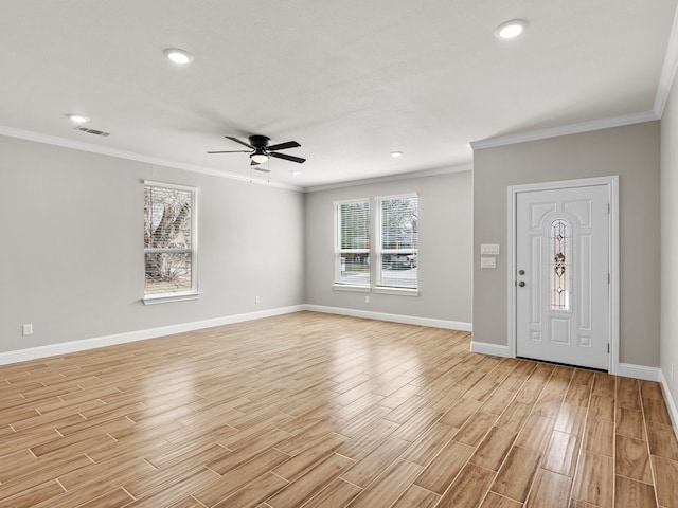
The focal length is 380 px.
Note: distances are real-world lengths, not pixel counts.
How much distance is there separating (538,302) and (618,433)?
6.42ft

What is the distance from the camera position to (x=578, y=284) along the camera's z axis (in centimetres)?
425

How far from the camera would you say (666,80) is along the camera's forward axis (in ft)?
10.1

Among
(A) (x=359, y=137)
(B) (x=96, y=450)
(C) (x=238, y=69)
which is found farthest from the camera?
(A) (x=359, y=137)

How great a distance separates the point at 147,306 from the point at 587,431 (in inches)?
221

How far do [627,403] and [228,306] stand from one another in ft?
19.0

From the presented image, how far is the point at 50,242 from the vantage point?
4762 mm

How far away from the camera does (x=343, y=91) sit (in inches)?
133

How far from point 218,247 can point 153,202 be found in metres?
1.32

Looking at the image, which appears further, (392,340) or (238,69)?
(392,340)

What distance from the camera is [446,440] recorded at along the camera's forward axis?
8.56 ft

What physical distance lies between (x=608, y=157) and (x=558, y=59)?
185 centimetres

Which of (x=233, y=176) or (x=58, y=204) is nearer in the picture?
(x=58, y=204)

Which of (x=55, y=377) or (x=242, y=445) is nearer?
(x=242, y=445)

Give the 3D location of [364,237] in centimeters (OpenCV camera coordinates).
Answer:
(52, -33, 759)

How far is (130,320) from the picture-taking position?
552 cm

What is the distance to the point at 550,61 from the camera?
112 inches

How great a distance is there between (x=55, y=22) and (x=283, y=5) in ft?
4.79

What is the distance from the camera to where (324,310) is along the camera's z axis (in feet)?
26.8

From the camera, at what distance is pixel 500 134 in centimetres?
460

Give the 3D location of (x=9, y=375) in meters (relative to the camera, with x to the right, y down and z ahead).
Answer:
(-3.54, 1.30, 4.04)

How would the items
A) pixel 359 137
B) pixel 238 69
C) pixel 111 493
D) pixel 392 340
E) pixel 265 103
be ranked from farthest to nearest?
pixel 392 340 → pixel 359 137 → pixel 265 103 → pixel 238 69 → pixel 111 493

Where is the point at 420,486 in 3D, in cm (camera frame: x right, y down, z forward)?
(45, 130, 211)
